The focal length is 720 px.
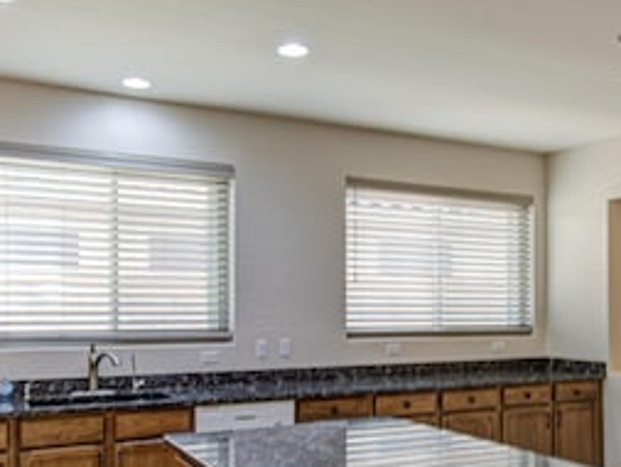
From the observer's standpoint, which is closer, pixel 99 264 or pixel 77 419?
pixel 77 419

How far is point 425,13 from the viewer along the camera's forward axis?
3.25 metres

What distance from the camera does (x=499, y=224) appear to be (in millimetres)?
6021

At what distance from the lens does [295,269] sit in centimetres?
502

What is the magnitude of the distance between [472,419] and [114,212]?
9.06 ft

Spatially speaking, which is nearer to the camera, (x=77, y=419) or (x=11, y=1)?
(x=11, y=1)

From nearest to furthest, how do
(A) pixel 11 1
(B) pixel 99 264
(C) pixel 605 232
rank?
(A) pixel 11 1, (B) pixel 99 264, (C) pixel 605 232

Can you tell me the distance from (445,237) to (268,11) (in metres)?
3.01

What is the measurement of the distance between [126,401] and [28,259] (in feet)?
3.48

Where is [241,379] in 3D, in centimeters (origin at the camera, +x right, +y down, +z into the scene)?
(-45, 97, 474)

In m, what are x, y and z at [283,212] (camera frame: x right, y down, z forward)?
(-0.18, -0.13, 5.01)

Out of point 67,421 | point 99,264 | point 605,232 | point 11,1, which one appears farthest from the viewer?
point 605,232

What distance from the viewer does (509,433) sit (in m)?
5.04

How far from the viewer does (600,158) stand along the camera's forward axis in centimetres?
560

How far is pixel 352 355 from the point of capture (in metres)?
5.19

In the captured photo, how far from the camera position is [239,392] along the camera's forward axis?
4403 millimetres

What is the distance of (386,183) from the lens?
5482 mm

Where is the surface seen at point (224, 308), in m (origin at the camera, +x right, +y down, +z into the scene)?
(-0.56, 0.51, 4.81)

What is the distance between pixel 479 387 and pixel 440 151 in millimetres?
1895

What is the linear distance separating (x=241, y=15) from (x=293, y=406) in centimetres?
228

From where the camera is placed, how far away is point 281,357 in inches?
193

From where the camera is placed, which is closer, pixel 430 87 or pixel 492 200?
pixel 430 87

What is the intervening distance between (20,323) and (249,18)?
2.25 metres
